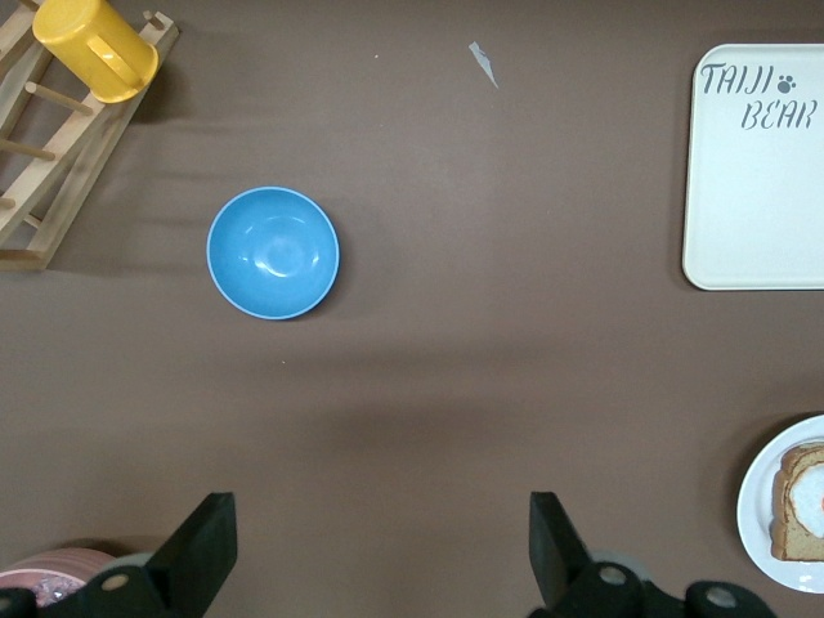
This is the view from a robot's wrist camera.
**If I flick the blue bowl located at [273, 251] sideways toward whichever left-or-right border of the image is closest, does it go left or right?**
Left.

**What sign is the fried egg located at [800, 492]'s horizontal offset from centre if leftward counts as positive, positive or negative?**
Negative.

